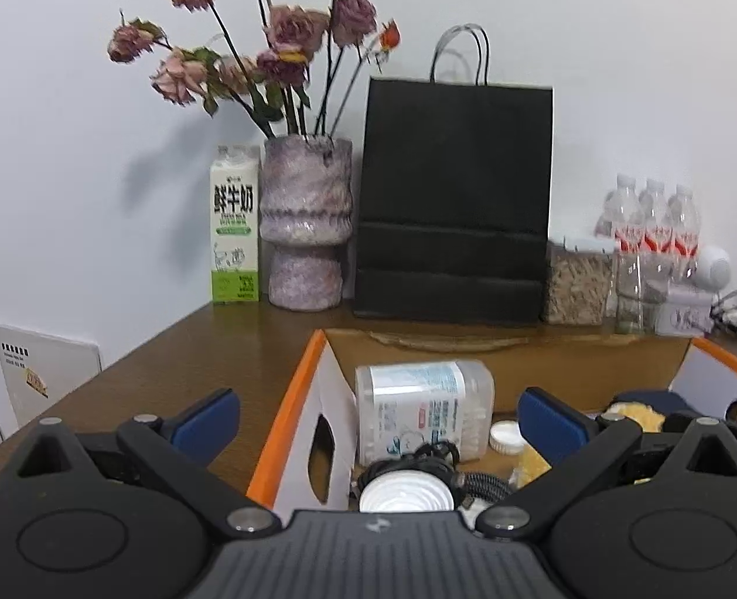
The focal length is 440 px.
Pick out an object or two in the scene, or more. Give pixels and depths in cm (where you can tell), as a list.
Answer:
- open cardboard box [284, 442]: 18.3 cm
- white lid [507, 436]: 29.2 cm
- black paper bag [454, 202]: 56.0 cm
- milk carton [234, 231]: 61.7 cm
- clear cotton-swab box [425, 407]
- yellow-and-white plush [635, 416]

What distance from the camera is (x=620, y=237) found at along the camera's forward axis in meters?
0.585

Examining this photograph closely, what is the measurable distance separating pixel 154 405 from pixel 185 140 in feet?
1.746

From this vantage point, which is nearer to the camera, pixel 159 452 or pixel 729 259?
pixel 159 452

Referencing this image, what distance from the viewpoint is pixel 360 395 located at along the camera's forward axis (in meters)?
0.258

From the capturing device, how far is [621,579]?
41mm

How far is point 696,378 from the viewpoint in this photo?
0.296 metres

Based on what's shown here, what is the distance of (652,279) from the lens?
1.844 ft

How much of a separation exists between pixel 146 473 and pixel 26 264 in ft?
3.495

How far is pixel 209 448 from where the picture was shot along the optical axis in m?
0.121

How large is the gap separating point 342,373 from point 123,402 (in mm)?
199

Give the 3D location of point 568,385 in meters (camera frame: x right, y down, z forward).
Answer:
(0.162, 0.071, 0.325)

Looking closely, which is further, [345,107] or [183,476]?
[345,107]

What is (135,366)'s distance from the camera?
1.327ft

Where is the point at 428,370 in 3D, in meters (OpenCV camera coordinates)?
(0.037, 0.044, 0.269)

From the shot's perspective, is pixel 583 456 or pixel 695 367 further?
pixel 695 367

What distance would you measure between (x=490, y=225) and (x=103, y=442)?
0.539 metres

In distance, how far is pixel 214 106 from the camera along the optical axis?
0.512 metres
